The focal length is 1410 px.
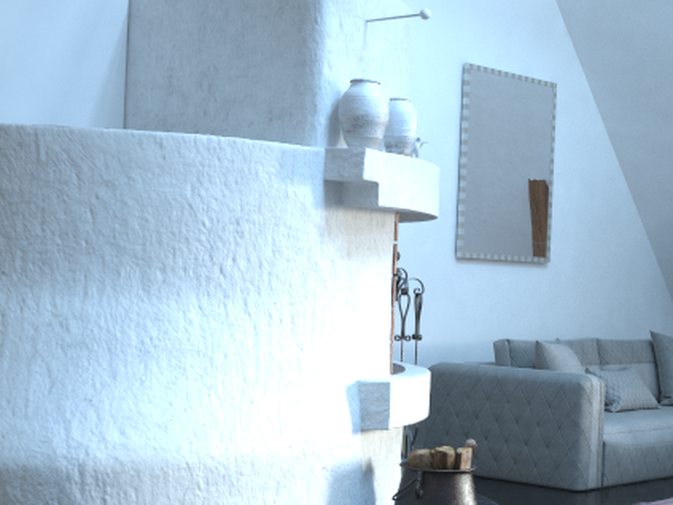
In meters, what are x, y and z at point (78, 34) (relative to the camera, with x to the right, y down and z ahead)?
(-1.14, -0.96, 6.32)

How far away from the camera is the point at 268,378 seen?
544cm

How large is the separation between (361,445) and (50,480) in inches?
59.7

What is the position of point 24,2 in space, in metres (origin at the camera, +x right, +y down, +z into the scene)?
(-1.33, -1.06, 6.11)

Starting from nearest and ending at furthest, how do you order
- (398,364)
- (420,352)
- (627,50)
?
(398,364)
(420,352)
(627,50)

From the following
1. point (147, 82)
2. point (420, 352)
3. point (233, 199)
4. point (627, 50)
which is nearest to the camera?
point (233, 199)

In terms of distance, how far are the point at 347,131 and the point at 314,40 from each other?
40cm

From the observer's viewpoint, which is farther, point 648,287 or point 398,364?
point 648,287

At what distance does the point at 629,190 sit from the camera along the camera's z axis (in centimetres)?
1004

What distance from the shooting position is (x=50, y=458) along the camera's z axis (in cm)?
484

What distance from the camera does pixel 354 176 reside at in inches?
222

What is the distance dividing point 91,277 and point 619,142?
5447 millimetres

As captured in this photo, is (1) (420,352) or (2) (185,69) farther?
(1) (420,352)

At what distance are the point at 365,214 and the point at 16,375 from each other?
5.40 ft

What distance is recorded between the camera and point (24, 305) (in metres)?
5.20

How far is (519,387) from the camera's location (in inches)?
299

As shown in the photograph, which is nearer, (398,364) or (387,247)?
(387,247)

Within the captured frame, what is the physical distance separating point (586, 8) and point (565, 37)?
0.27 metres

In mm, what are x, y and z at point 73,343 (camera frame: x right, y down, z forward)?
(-944, 328, 5131)

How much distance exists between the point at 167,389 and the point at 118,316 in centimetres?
33

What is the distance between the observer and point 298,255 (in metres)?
5.62

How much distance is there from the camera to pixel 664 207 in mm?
9952

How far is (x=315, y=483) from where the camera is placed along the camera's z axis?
559cm
